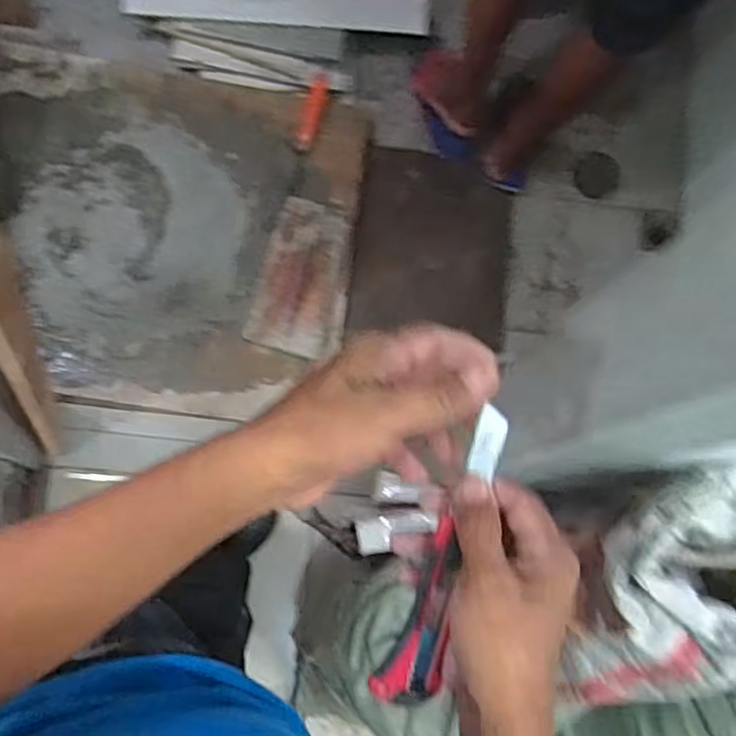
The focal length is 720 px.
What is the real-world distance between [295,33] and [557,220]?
2.196ft

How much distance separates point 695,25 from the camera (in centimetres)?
175.9

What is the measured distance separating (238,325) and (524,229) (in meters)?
0.673

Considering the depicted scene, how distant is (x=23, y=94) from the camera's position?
1491 mm

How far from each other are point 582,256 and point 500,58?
0.419 metres

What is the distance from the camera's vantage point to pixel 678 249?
0.593m

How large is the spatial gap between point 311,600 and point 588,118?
3.632 feet

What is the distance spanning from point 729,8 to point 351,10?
2.454 feet

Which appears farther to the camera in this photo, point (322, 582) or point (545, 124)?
point (545, 124)

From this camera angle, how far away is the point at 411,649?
1.420ft

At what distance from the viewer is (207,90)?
4.944 feet

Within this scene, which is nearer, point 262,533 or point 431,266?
point 262,533

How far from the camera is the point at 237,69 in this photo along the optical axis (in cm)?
162.3

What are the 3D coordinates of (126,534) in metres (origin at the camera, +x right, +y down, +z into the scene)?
(-0.119, 0.082, 0.337)

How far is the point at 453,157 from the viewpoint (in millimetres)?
1714

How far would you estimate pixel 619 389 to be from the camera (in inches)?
25.79

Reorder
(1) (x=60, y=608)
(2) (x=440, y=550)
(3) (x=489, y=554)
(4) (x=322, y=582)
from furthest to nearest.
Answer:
(4) (x=322, y=582), (2) (x=440, y=550), (3) (x=489, y=554), (1) (x=60, y=608)

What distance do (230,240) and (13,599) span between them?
3.985ft

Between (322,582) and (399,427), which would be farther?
(322,582)

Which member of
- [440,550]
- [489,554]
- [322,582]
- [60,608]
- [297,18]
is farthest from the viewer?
[297,18]

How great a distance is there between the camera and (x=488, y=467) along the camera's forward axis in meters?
0.422

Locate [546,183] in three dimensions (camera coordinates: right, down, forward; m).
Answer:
(0.370, -0.373, 1.700)

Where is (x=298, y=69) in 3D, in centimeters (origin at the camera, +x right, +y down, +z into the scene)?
(-15.7, -60.1, 163.2)
